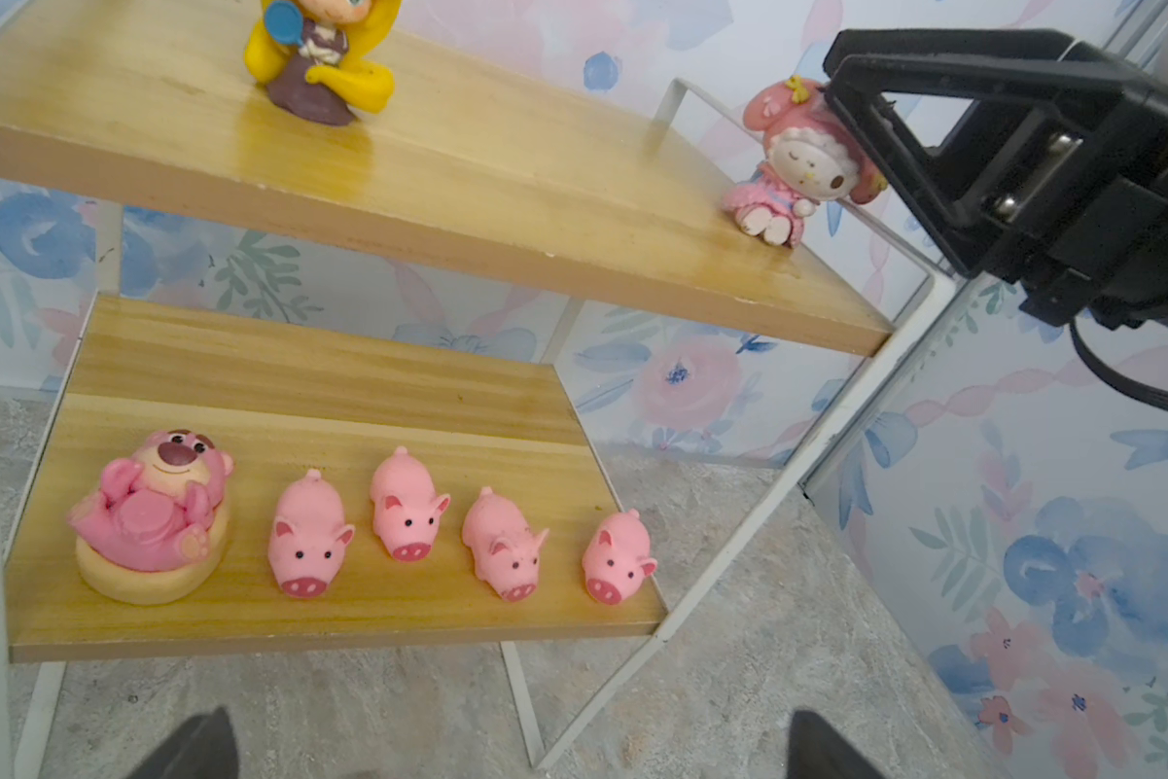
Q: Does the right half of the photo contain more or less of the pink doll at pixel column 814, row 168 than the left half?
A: more
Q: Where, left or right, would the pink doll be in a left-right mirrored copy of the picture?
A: left
